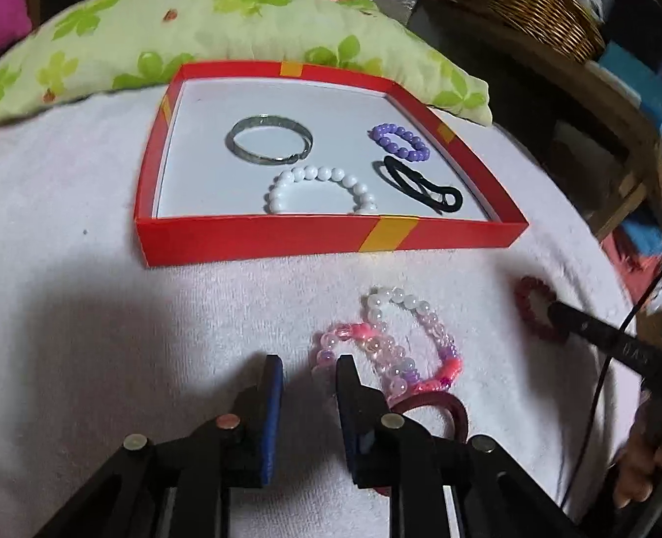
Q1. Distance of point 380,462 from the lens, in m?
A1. 0.068

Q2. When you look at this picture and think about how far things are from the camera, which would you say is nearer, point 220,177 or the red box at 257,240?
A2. red box at 257,240

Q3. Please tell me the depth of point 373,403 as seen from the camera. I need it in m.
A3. 0.089

